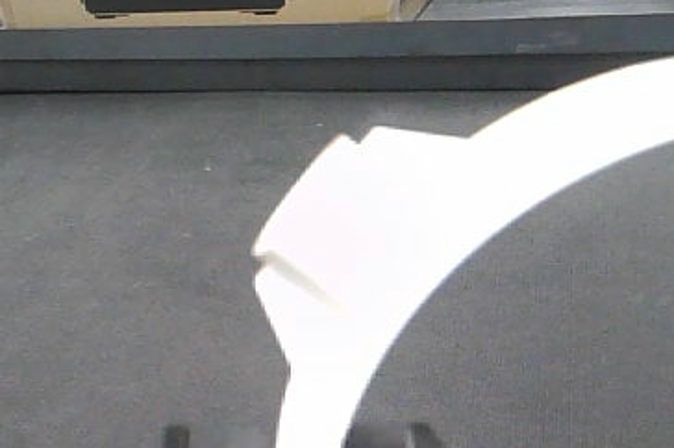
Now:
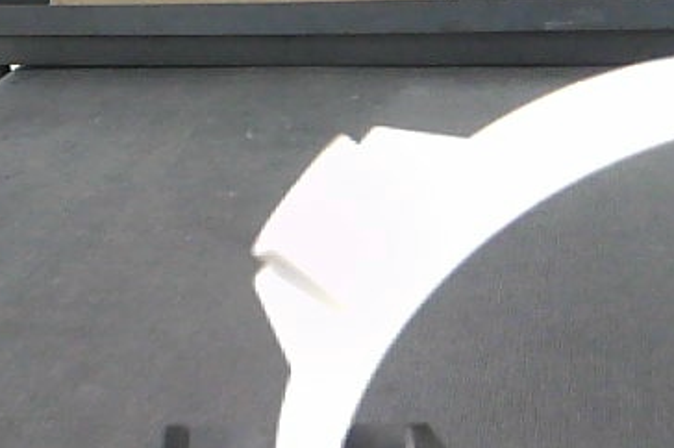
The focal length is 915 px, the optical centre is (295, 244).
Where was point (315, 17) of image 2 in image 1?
[278, 40]
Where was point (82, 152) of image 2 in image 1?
[31, 188]
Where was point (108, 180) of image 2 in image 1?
[56, 219]
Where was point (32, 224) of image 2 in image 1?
out of view
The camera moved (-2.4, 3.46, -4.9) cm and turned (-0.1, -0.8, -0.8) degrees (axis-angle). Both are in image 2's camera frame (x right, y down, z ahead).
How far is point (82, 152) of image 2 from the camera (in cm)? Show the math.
Same point in image 1: (31, 188)
Lens distortion: small
Without the rotation = (31, 188) rotated by (0.1, 0.8, 0.8) degrees = (46, 183)
Disparity in x = 46 − 82 = -36 px
Pixels from centre = 46 − 295 = -249 px
Depth = (focal length × move right − pixels from centre × move ahead) ÷ disparity = (915 × (-2.4) − (-249) × (-4.9)) ÷ (-36) = (-2196 − 1220.1) ÷ (-36) = -3416.1 ÷ (-36) = 94.9 cm
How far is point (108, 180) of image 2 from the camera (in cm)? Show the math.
Same point in image 1: (56, 219)
Lens distortion: small
Without the rotation = (56, 219) rotated by (0.1, 0.8, 0.8) degrees = (70, 214)
Disparity in x = 70 − 108 = -38 px
Pixels from centre = 70 − 295 = -225 px
Depth = (focal length × move right − pixels from centre × move ahead) ÷ disparity = (915 × (-2.4) − (-225) × (-4.9)) ÷ (-38) = (-2196 − 1102.5) ÷ (-38) = -3298.5 ÷ (-38) = 86.8 cm
